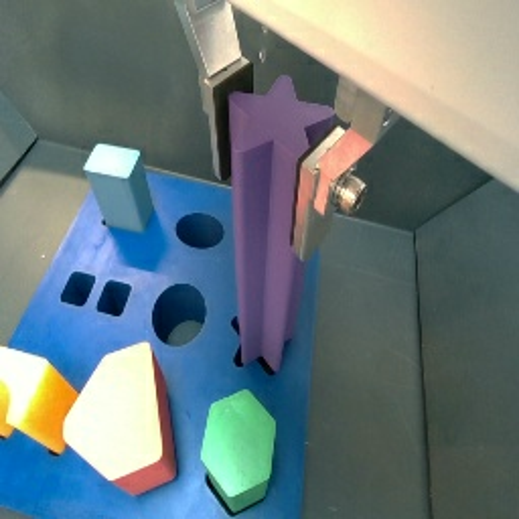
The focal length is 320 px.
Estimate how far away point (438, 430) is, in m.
0.25
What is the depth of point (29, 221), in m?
0.36
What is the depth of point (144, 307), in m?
0.26
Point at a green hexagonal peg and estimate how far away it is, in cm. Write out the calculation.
Position in the image: (240, 432)
Opposite edges: (204, 447), (272, 454)
Span in pixels = √((272 − 204)² + (454 − 447)²) = 68 px
Physical span ≈ 3.5 cm
Depth = focal length × physical span ÷ span in pixels = 320 × 3.5 ÷ 68 = 16.5 cm
